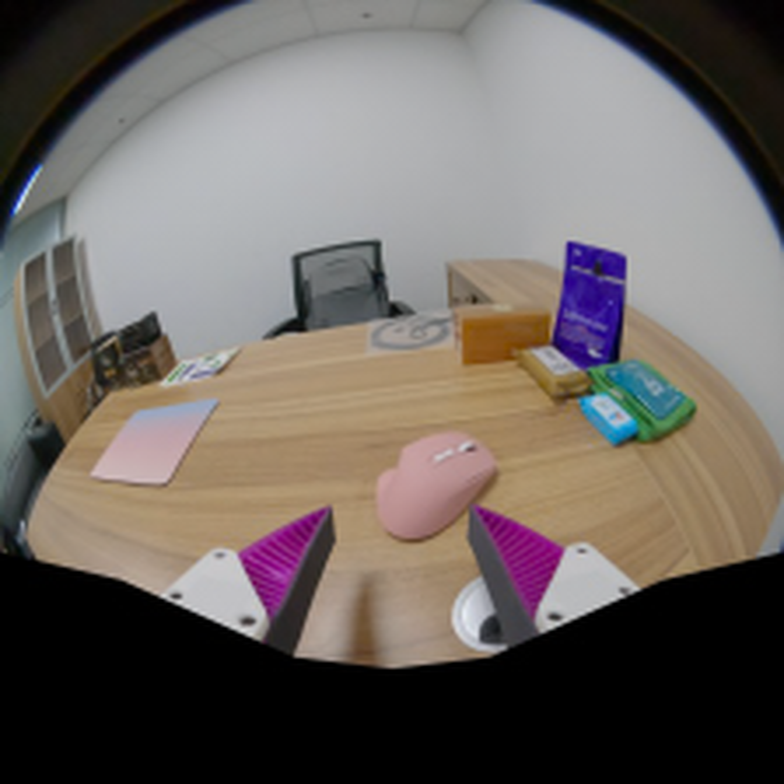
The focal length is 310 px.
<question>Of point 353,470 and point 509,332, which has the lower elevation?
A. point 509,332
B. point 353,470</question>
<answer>B.</answer>
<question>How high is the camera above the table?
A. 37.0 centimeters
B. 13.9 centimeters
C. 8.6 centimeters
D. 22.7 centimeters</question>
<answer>D.</answer>
